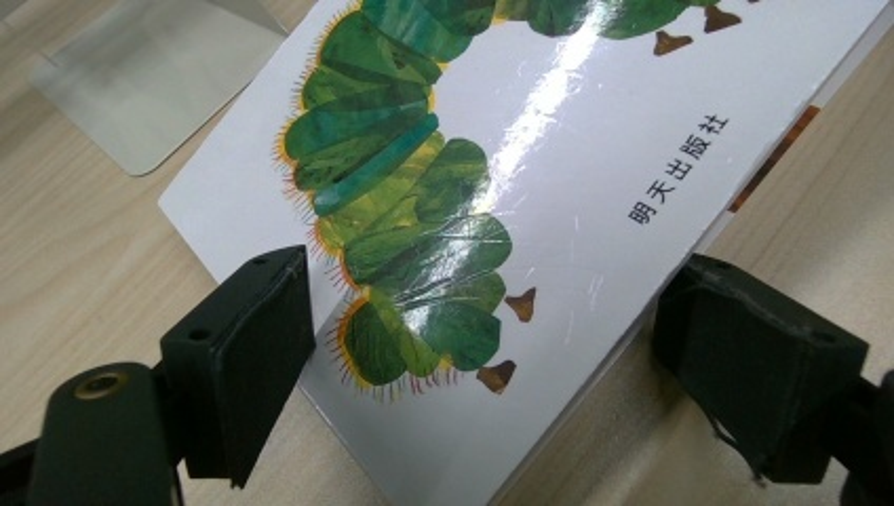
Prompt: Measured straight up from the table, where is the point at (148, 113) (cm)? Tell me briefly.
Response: Relative to the table, the height of the point at (148, 113) is 0.0 centimetres.

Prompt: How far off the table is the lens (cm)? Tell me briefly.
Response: The lens's height over the table is 10.8 centimetres.

